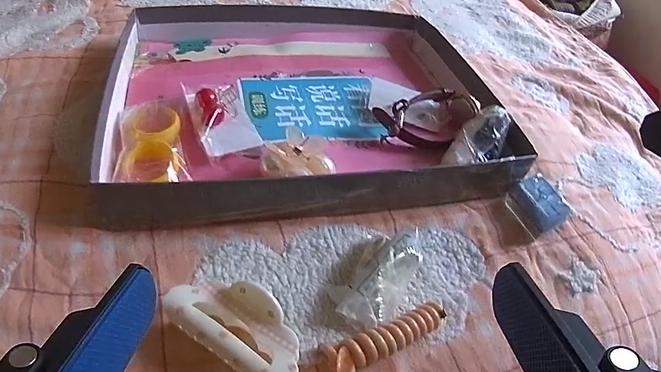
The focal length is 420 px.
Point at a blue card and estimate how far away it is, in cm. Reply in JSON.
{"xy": [323, 106], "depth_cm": 33.6}
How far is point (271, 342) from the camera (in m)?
0.181
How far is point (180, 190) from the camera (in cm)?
21.5
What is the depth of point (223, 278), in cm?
22.2
